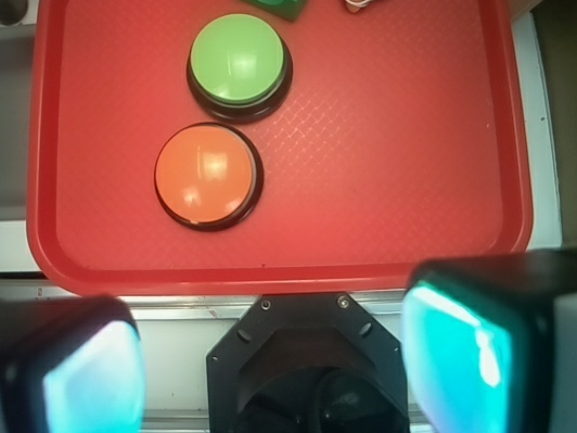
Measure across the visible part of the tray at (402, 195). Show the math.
Physical size ≈ 40.5 cm
Edge pixels: (32, 120), (522, 110)
Size in pixels = √((522 − 32)² + (120 − 110)²) = 490 px
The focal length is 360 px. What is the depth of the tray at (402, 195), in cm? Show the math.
Distance from the camera = focal length × physical size / size in pixels = 360 × 40.5 / 490 = 29.8 cm
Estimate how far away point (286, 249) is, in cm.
28.9
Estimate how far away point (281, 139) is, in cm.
29.5
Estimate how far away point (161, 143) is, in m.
0.29
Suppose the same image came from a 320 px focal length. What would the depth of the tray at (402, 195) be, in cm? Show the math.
Distance from the camera = focal length × physical size / size in pixels = 320 × 40.5 / 490 = 26.4 cm
